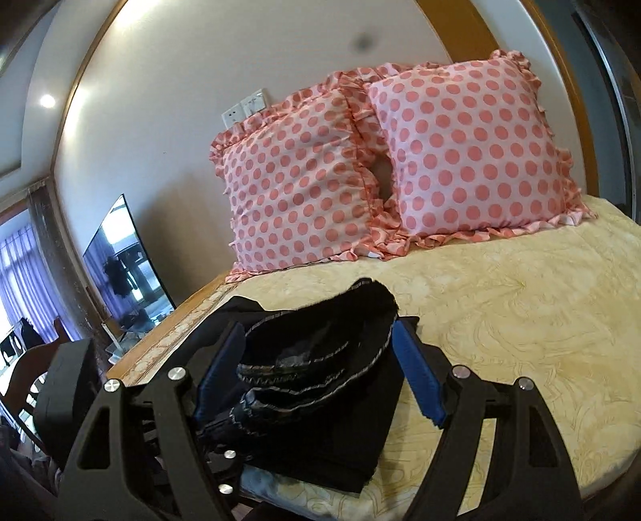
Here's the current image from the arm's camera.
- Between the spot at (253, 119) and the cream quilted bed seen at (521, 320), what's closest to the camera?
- Looks like the cream quilted bed seen at (521, 320).
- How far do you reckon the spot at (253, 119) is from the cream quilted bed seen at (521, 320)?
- Looks like 77.1 cm.
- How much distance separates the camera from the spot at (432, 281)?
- 33.6 cm, roughly.
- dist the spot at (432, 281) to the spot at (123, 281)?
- Estimated: 150.9 cm.
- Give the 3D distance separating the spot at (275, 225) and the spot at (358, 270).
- roughly 25.2 cm
